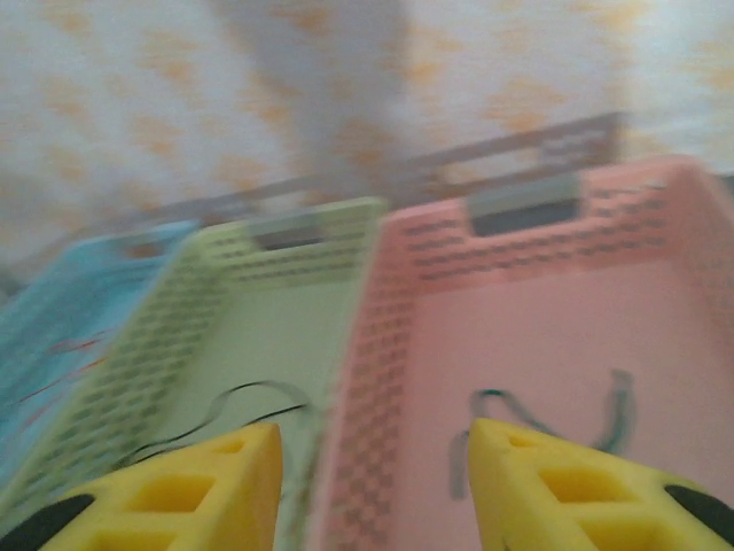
(1) If I'm looking through this camera, how far away is the surface at <102, 154>? Use millimetres. No need to be exact. Digits only.
Solution: 492
(2) How far does the camera sit from the surface at <157, 239>? Use millimetres. No need to be exact. Digits only.
Solution: 477
(3) distance from camera to the surface at <45, 321>? Use millimetres. No need to be exact. Digits only.
Solution: 495
(4) What depth does the camera see the surface at <126, 87> at? Use millimetres. No need to be exact. Digits only.
Solution: 426
